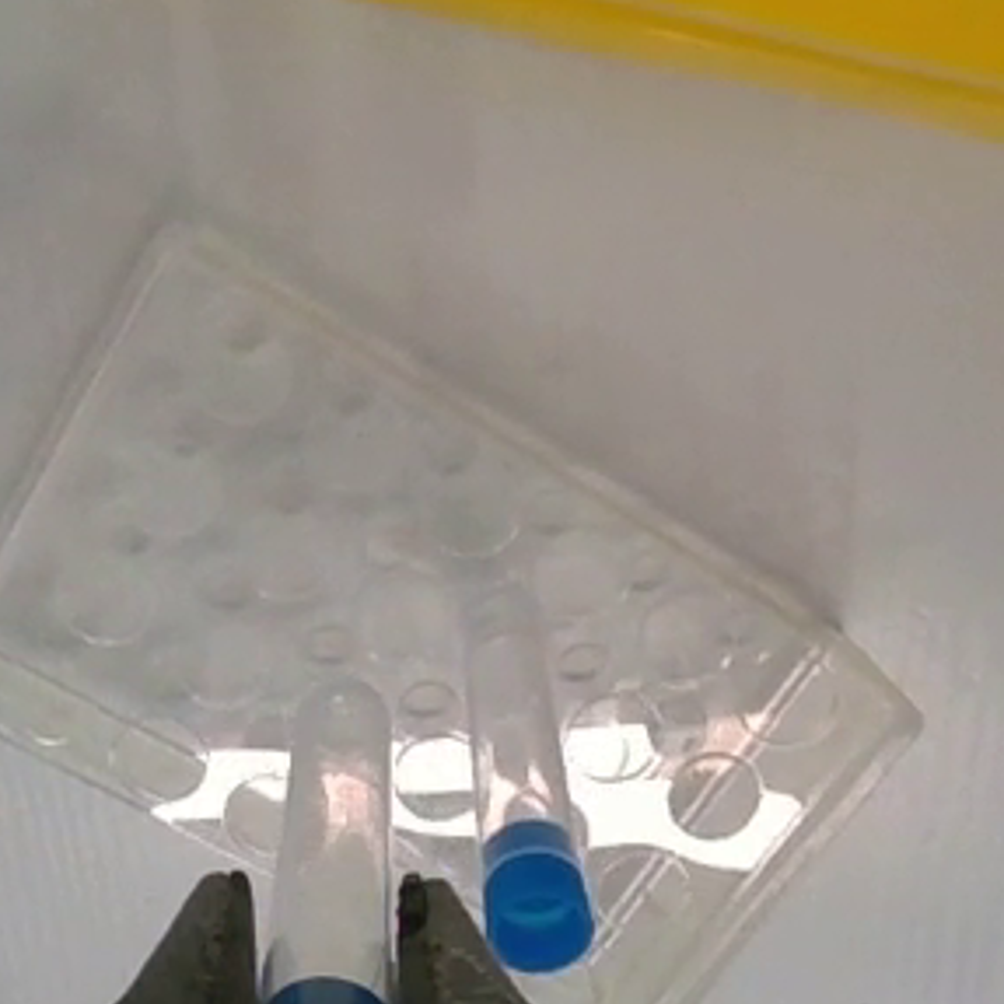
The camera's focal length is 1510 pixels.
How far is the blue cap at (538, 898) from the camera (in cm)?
18.1
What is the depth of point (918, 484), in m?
0.246
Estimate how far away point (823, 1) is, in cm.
13.5
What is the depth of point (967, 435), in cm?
24.3
